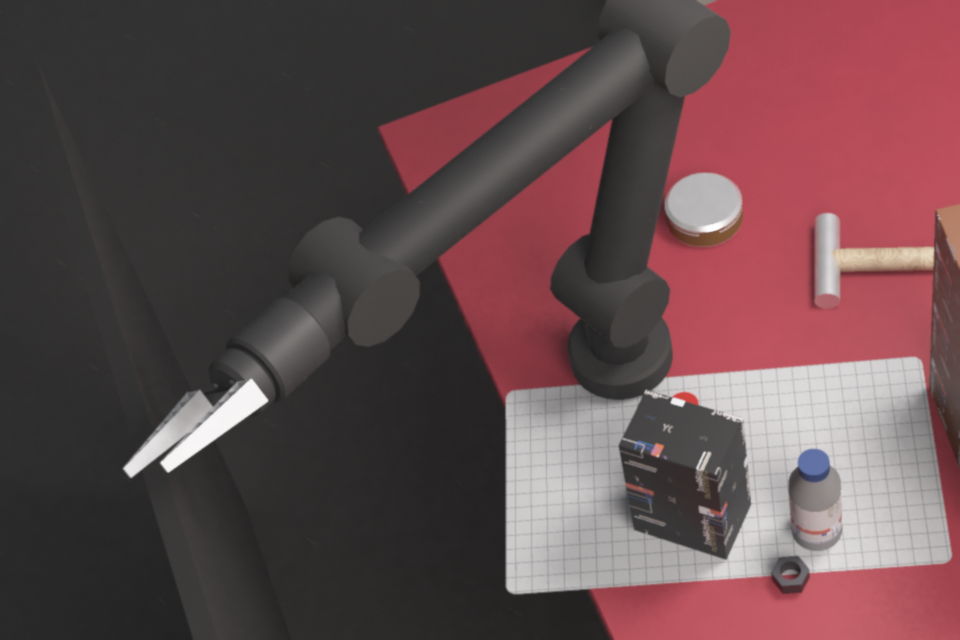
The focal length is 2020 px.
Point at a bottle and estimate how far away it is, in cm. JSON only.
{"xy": [815, 501], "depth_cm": 191.6}
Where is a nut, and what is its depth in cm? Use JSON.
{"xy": [786, 566], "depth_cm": 197.2}
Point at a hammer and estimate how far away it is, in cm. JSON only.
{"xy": [855, 260], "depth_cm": 216.4}
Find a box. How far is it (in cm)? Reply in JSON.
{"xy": [686, 473], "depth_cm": 189.3}
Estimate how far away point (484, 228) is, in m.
2.301
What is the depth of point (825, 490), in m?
1.912
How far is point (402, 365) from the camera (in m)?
3.020
